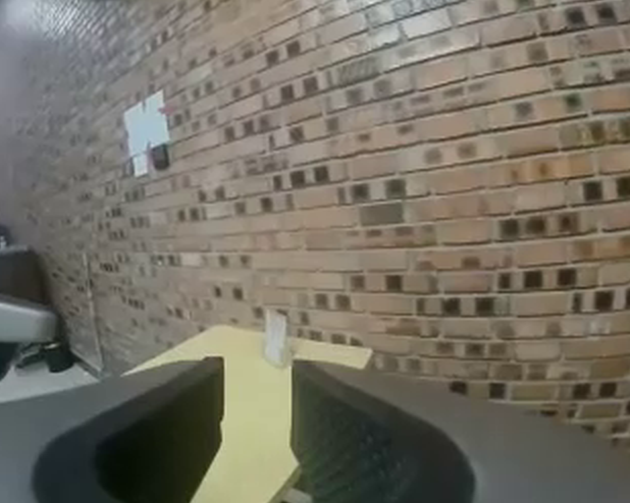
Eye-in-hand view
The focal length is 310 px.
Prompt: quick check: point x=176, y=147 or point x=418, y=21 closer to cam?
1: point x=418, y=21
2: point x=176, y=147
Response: 1

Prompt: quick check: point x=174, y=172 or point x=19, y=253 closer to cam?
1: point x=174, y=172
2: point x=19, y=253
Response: 1

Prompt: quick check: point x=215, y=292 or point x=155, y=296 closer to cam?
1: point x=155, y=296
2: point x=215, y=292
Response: 2

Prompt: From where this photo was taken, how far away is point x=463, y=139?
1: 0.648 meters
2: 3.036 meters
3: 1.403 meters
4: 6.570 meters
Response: 1

